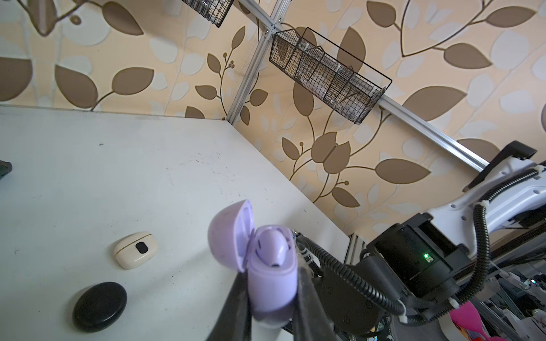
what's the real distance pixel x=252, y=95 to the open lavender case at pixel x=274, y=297 Around 89.6cm.
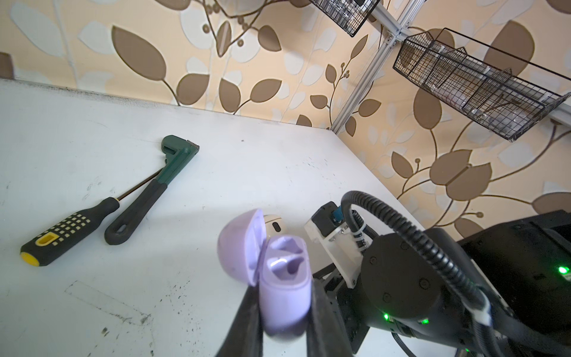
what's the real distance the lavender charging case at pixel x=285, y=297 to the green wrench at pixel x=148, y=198 Around 30.3cm.
